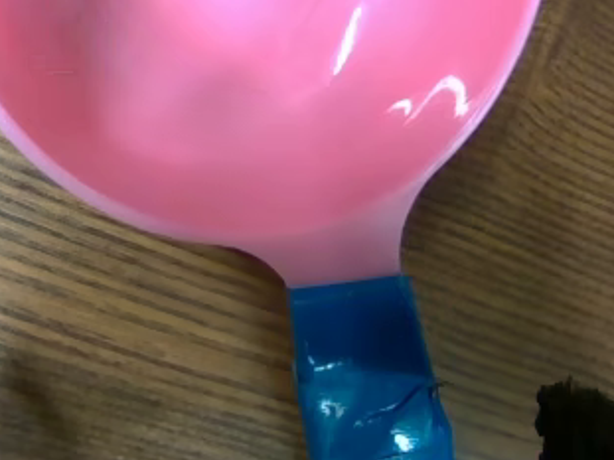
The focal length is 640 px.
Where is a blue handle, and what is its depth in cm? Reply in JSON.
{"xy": [378, 429], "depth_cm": 9.9}
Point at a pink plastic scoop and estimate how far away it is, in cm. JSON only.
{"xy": [224, 8], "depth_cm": 10.2}
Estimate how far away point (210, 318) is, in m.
0.115
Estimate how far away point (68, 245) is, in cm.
10.9
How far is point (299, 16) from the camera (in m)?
0.104
